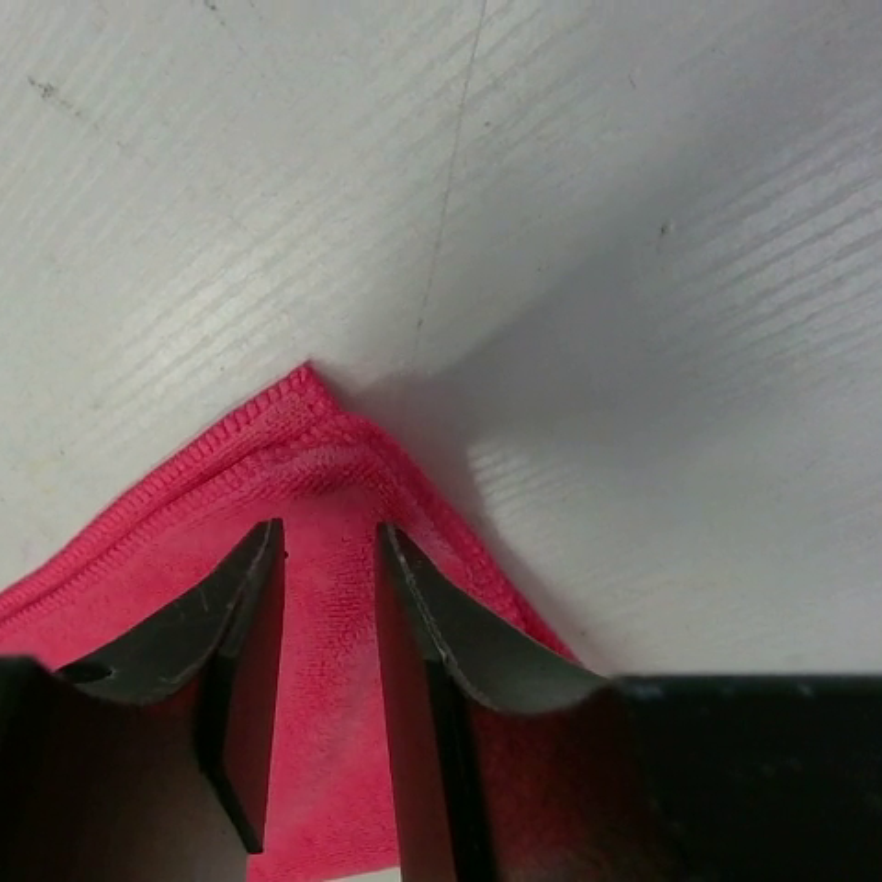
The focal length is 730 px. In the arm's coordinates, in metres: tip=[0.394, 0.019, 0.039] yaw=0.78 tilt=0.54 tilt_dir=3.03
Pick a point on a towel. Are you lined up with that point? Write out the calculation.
Towel: pixel (293, 458)
Going straight down, the gripper lands at: (363, 489)
Offset right in the picture ≈ -0.017 m
Offset up in the picture ≈ 0.006 m
Picture right, in the arm's axes = (cos(yaw), sin(yaw)) = (cos(0.78), sin(0.78)) = (0.711, 0.703)
Picture up, in the arm's axes = (-sin(yaw), cos(yaw)) = (-0.703, 0.711)
Move = offset right · picture right + offset up · picture up = -0.017 · (0.711, 0.703) + 0.006 · (-0.703, 0.711) = (-0.016, -0.008) m
New position = tip + move = (0.394, 0.019) + (-0.016, -0.008) = (0.378, 0.011) m
Length of the move = √((-0.016)² + (-0.008)²) = 0.018 m
Lined up (within 0.02 m)? 0.018 < 0.02, so yes
